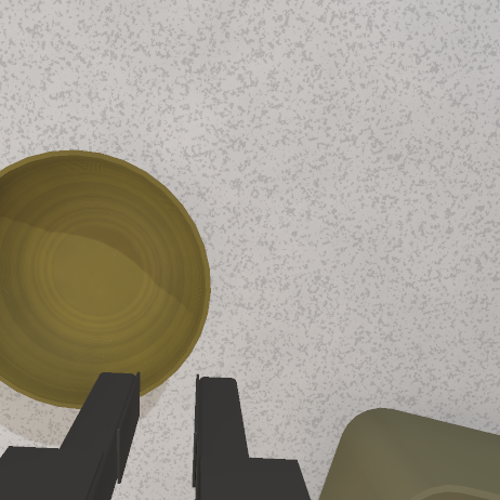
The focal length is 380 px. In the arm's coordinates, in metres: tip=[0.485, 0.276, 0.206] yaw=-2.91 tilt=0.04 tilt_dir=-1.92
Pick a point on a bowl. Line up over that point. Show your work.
Bowl: pixel (76, 276)
Spot straight below the gripper: (180, 298)
Offset right in the image ~ -0.078 m
Offset up in the image ~ 0.010 m
Image right, in the arm's axes = (cos(yaw), sin(yaw)) = (cos(-2.91), sin(-2.91)) = (-0.973, -0.230)
Image up, in the arm's axes = (-sin(yaw), cos(yaw)) = (0.230, -0.973)
Move = offset right * image right + offset up * image up = -0.078 * (-0.973, -0.230) + 0.010 * (0.230, -0.973) = (0.078, 0.008) m
Target = tip + move = (0.485, 0.276) + (0.078, 0.008) = (0.563, 0.284) m
Distance to move = sqrt(0.078**2 + 0.008**2) = 0.078 m
Already lined up (within 0.02 m)? 0.078 >= 0.02, so no
